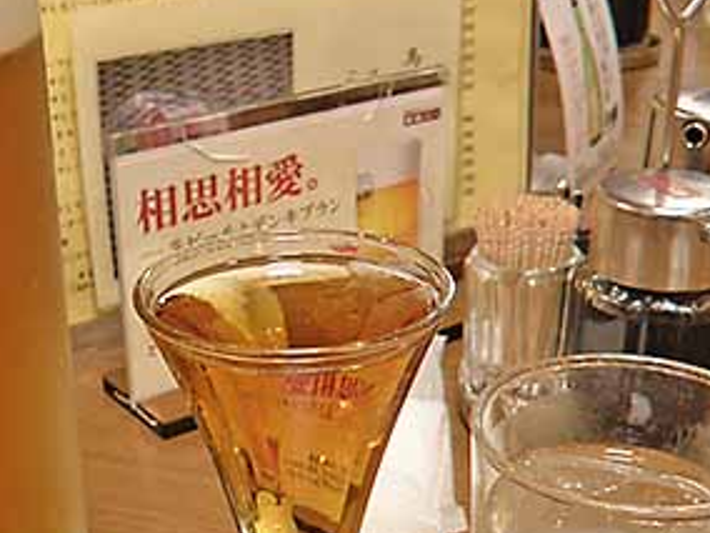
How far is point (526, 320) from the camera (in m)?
0.42
